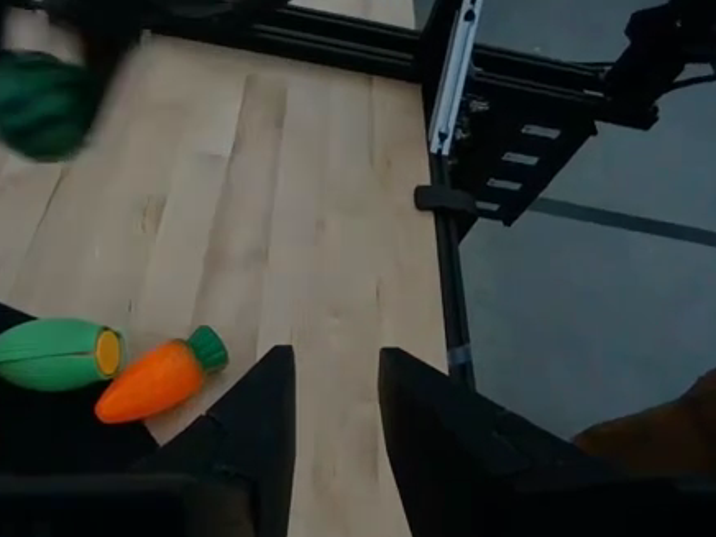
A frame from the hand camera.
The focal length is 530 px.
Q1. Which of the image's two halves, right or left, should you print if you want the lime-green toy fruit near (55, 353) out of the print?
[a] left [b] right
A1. b

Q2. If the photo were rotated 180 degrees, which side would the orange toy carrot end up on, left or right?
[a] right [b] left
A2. a

